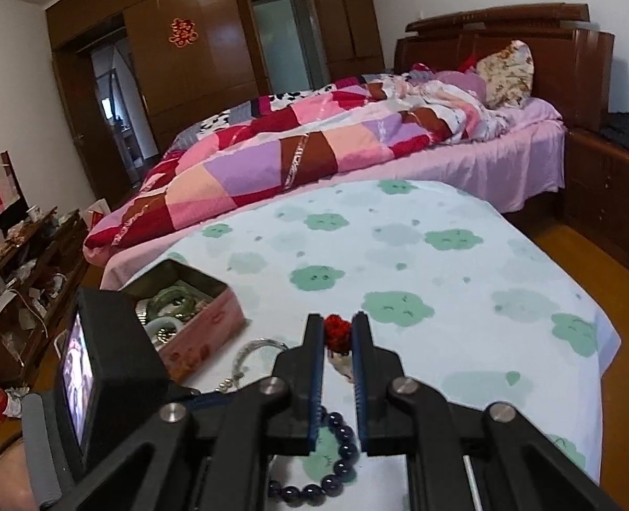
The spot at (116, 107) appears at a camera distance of three hundred forty-nine centimetres.
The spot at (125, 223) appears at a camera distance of ninety-three centimetres.
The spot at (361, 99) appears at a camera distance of one hundred thirty-two centimetres.
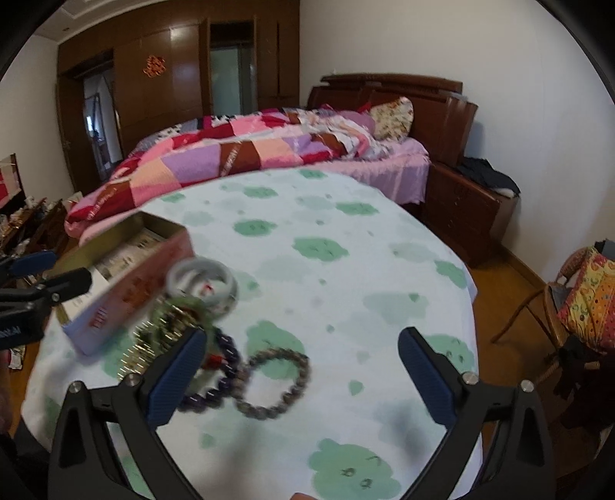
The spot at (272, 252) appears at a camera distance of thirty centimetres.
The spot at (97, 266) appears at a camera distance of twenty-six centimetres.
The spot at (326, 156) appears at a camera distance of one hundred seven centimetres.
